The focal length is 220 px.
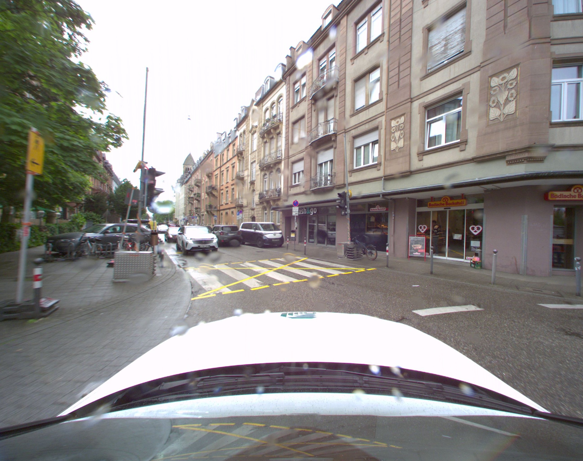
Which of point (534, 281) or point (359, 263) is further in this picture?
point (359, 263)

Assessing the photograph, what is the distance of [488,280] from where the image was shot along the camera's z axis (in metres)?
6.52

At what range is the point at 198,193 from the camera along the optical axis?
52.3 metres

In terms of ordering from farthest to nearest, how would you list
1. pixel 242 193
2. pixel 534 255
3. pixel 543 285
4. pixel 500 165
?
pixel 242 193, pixel 500 165, pixel 534 255, pixel 543 285

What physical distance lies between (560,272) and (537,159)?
390 cm

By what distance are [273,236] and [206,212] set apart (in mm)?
33395

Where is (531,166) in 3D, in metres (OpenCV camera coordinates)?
(8.02, -2.11, 7.43)

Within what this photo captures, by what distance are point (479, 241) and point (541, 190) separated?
8.11ft

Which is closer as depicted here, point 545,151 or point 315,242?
point 545,151

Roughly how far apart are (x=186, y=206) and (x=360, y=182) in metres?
68.4

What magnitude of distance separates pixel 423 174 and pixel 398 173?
1.16 m

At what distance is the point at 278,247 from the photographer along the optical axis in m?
15.9

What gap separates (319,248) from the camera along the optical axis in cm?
1502

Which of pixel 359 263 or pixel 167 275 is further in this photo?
pixel 359 263

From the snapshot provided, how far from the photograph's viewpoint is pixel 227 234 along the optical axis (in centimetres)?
1604

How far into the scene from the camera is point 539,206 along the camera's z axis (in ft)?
23.8

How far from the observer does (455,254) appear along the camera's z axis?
38.2 feet

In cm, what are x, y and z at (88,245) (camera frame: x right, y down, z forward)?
(-857, 66, 901)

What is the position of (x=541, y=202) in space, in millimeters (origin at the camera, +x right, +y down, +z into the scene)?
(8182, -861, 7257)

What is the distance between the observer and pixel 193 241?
468 inches

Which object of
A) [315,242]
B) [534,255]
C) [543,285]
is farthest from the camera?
[315,242]

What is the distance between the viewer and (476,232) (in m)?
8.89

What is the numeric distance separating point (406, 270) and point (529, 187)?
4.78m
